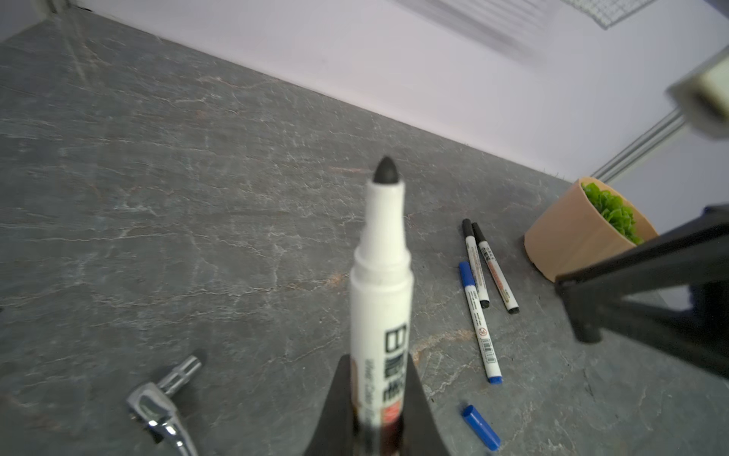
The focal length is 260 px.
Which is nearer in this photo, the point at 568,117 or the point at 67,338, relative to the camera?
the point at 67,338

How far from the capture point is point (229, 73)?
16.62 inches

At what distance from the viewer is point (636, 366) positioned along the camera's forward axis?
375 millimetres

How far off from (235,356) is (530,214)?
54.6 centimetres

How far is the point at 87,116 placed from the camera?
285 millimetres

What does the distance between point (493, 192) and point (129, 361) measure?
55.4cm

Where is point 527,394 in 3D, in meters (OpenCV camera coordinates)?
(0.177, 0.178, 0.286)

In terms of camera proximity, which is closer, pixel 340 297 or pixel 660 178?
pixel 340 297

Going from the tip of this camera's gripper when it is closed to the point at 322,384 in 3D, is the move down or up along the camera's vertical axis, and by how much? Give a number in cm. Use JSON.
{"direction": "down", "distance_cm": 7.8}

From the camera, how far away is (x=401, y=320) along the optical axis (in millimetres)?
55

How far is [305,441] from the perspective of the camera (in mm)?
196

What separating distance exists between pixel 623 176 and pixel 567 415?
2.255 feet

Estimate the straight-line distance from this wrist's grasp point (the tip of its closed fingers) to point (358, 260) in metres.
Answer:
0.059

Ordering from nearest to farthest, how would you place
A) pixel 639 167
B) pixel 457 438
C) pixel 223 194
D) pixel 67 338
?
pixel 67 338, pixel 457 438, pixel 223 194, pixel 639 167

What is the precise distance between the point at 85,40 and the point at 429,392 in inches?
23.59

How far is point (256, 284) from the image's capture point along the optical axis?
0.248 m

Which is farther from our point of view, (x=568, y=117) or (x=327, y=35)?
(x=568, y=117)

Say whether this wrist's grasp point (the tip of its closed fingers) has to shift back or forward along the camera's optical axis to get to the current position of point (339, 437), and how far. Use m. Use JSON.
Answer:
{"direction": "back", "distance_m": 0.039}

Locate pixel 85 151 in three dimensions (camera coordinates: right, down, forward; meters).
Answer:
(-0.291, -0.069, 0.262)

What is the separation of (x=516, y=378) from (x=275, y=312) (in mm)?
274

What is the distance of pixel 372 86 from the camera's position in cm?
51.8

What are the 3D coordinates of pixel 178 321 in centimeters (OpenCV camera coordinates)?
(-15.6, 7.4, 20.9)

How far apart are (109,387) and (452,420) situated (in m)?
0.274

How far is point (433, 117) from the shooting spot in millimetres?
568

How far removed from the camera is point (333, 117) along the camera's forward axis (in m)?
0.459

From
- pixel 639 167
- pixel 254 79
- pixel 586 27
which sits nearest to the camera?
pixel 254 79

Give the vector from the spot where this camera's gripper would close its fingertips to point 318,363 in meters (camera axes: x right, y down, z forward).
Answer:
(-0.045, 0.065, 0.135)
